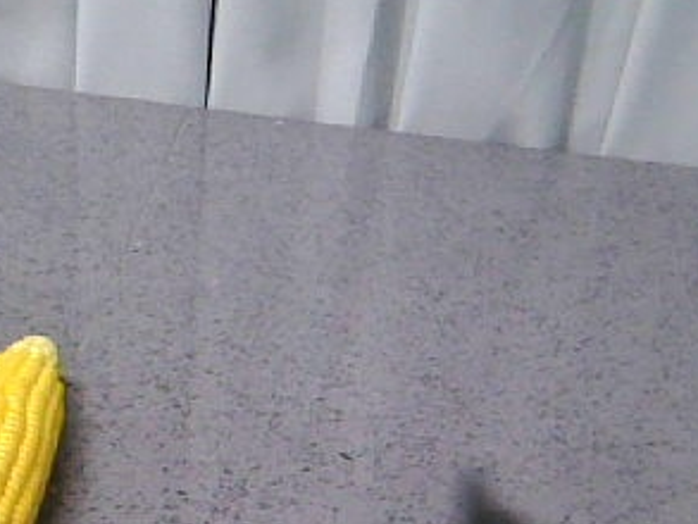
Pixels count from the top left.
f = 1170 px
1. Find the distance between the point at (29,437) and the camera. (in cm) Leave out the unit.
40.4
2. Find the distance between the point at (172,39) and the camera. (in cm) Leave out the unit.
78.0
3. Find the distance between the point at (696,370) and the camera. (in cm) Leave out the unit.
57.8
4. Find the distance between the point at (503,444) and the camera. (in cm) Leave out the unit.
50.4
